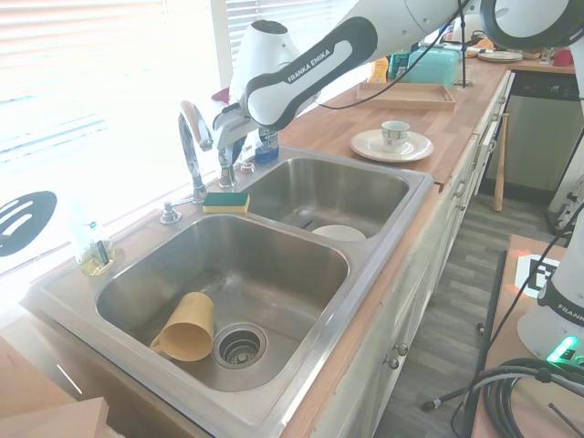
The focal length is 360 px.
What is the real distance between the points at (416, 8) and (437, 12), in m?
0.029
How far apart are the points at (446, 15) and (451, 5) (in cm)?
1.6
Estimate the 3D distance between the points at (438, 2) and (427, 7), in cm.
1.4
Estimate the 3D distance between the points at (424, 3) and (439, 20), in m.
0.037
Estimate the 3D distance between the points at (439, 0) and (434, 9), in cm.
1.2
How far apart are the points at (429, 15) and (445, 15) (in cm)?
2.4
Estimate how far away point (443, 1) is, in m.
0.483
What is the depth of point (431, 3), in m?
0.487
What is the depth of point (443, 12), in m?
0.496
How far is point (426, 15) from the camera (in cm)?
50.0
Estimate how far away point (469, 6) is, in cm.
49.3
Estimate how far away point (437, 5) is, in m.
0.489
